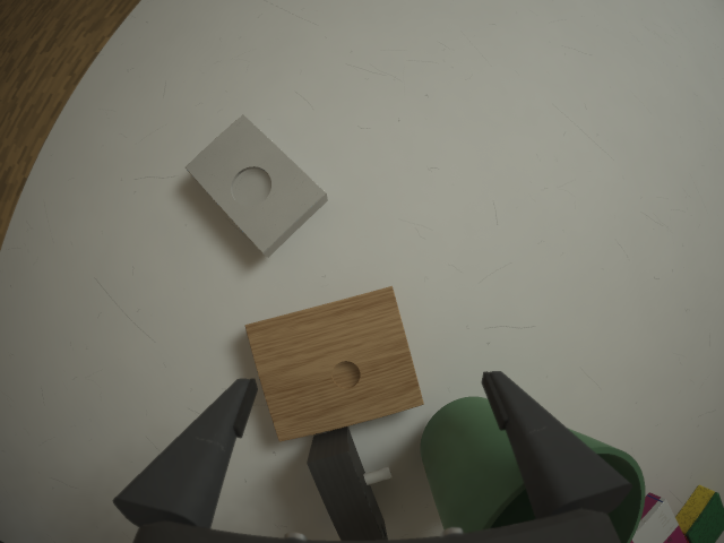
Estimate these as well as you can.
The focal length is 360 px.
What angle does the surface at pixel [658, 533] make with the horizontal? 9 degrees
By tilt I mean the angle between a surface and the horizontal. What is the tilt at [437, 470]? 86 degrees
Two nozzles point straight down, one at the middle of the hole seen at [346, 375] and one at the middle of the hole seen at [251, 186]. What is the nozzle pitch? 0.131m
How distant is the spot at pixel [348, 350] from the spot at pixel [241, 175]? 0.130m
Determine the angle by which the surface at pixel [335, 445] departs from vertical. 0 degrees
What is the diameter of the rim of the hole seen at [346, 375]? 0.017m
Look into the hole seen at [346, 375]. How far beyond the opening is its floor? 0.004m
